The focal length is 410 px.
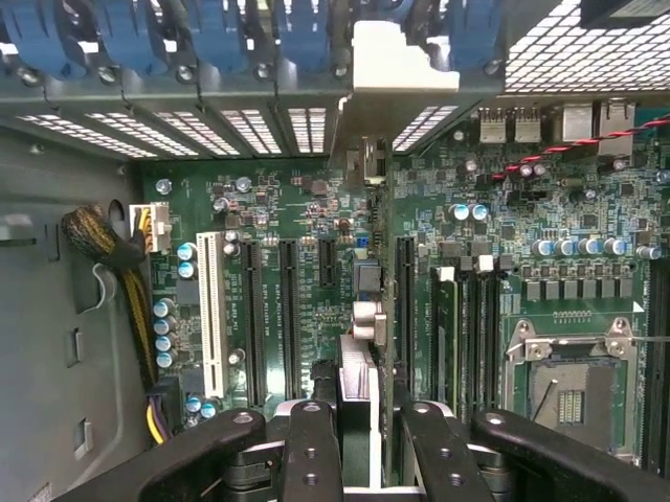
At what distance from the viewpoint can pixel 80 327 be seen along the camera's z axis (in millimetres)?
170

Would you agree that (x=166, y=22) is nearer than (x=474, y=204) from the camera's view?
Yes

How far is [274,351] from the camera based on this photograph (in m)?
0.226

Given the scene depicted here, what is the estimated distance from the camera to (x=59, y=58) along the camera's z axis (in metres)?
0.098

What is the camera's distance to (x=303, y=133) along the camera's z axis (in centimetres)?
16.0

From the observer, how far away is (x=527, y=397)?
0.232 m

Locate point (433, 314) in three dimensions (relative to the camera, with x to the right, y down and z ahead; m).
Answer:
(0.055, 0.032, 0.227)

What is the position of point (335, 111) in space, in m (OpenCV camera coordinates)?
(0.000, -0.045, 0.128)

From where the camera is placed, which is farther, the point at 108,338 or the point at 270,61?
the point at 108,338

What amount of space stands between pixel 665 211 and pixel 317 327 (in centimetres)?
20.4

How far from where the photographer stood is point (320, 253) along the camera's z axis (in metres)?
0.215

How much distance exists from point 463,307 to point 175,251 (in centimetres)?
15.9

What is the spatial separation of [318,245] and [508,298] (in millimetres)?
110

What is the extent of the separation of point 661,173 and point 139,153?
0.892ft

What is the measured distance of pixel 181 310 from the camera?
222mm

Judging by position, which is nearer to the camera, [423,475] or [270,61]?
[423,475]

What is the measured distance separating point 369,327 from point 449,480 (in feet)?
0.207

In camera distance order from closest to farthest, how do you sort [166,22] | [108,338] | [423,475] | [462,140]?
[423,475]
[166,22]
[108,338]
[462,140]

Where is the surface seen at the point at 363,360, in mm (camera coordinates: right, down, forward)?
(10, 34, 134)

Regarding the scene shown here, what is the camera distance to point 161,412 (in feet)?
0.653

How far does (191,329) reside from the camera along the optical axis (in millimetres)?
224

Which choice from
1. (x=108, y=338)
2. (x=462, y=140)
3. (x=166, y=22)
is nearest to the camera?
(x=166, y=22)

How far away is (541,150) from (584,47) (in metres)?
0.087
